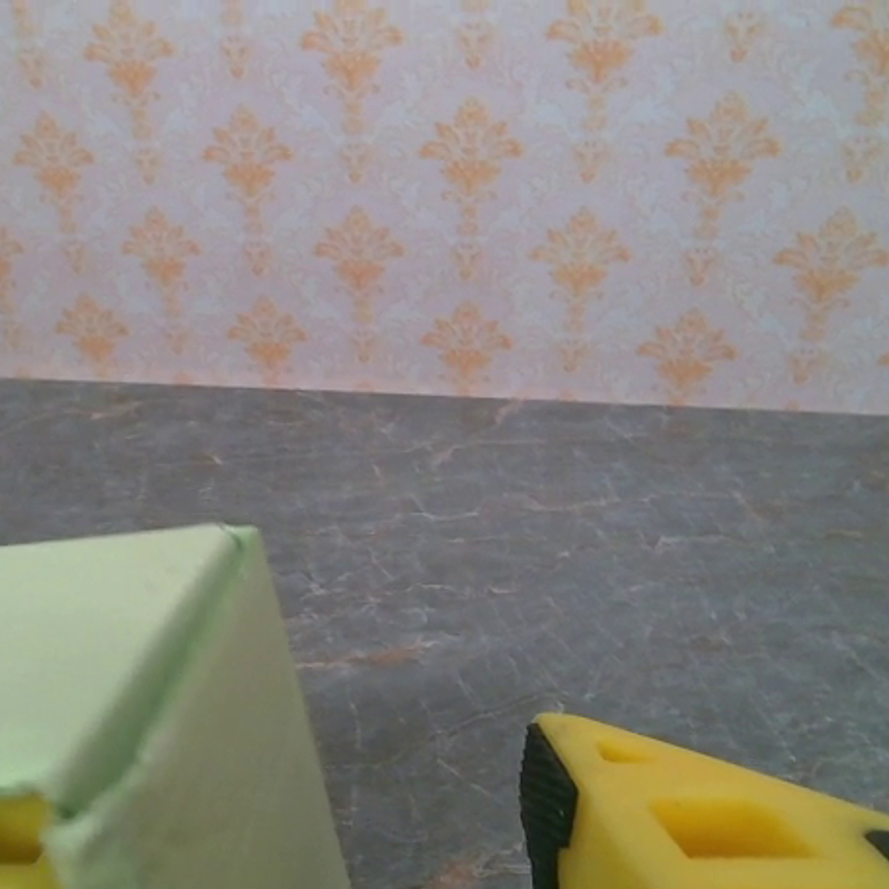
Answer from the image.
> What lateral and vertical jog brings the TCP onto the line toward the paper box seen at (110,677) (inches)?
left: 0.8 inches, then up: 1.1 inches
